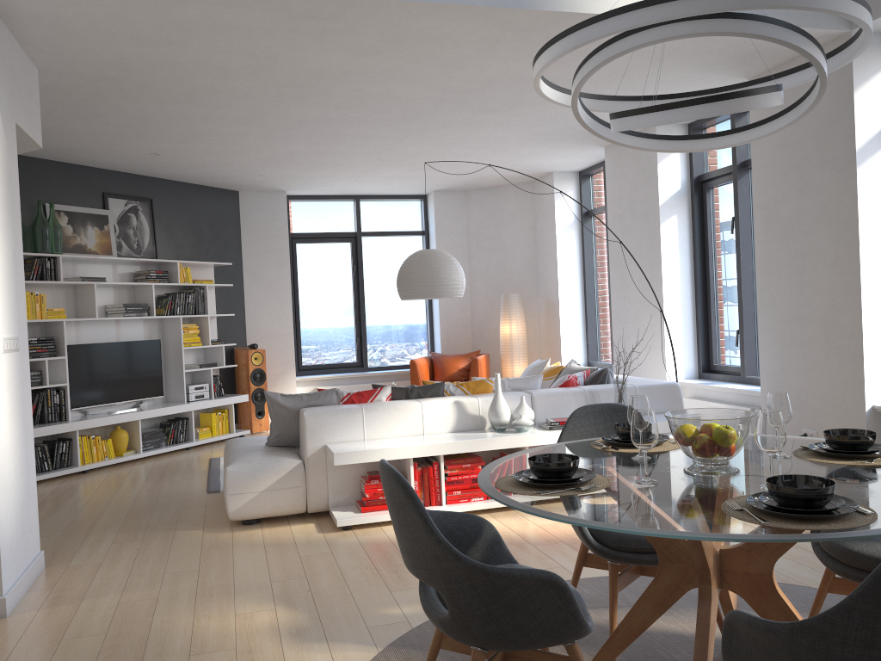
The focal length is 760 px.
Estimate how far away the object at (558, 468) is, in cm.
238.4
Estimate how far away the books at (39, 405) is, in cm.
701.7
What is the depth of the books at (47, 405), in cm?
707.7
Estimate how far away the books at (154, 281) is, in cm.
818.9
